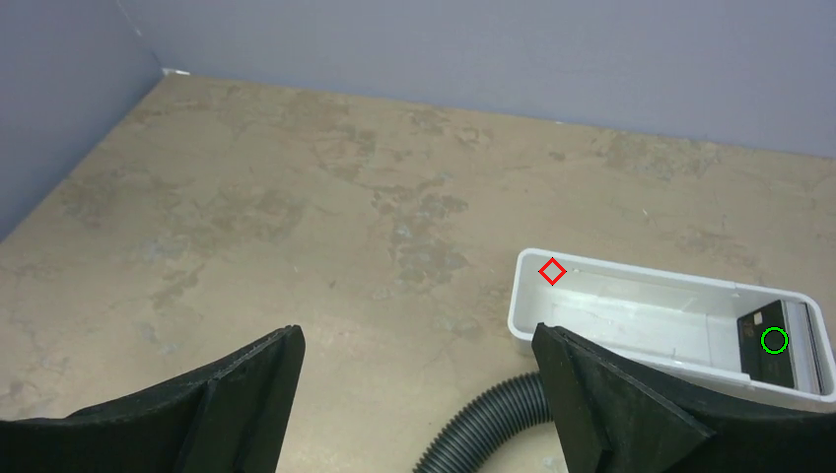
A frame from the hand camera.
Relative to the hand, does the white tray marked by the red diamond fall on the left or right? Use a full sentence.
The white tray marked by the red diamond is positioned to the gripper's right.

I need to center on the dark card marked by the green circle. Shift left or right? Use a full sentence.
In the photo, the dark card marked by the green circle is found to the right of the gripper.

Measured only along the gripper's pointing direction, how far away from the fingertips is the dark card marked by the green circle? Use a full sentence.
To be level with the dark card marked by the green circle, the gripper must still advance 0.137 m.

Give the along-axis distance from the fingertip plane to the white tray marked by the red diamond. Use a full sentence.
Along the gripper's pointing direction, the white tray marked by the red diamond lies ahead of the fingertips by 0.225 m.

